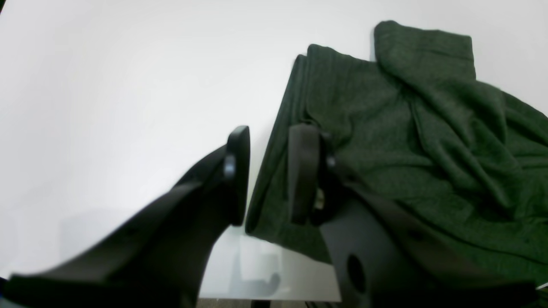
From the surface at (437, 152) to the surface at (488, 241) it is 9 cm.
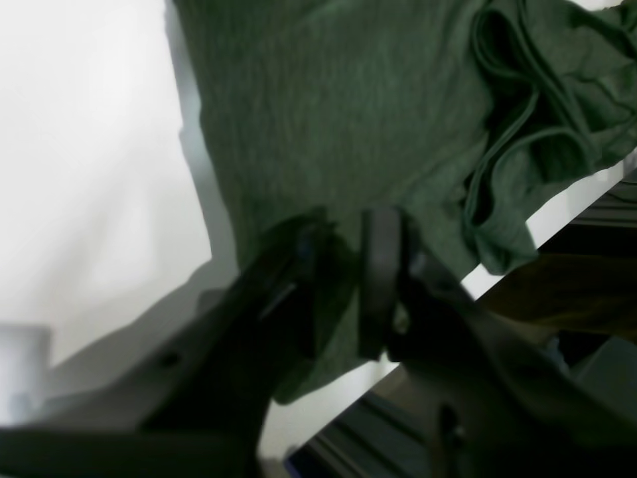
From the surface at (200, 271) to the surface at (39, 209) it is 5 cm.
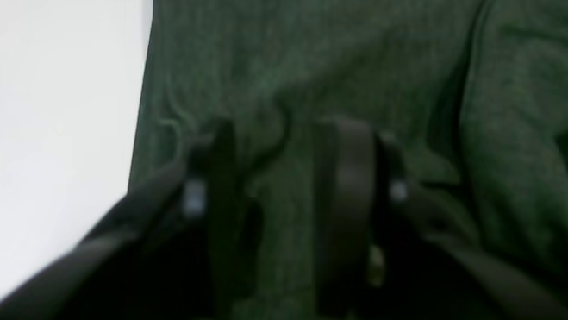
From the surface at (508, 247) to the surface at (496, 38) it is 8 cm.
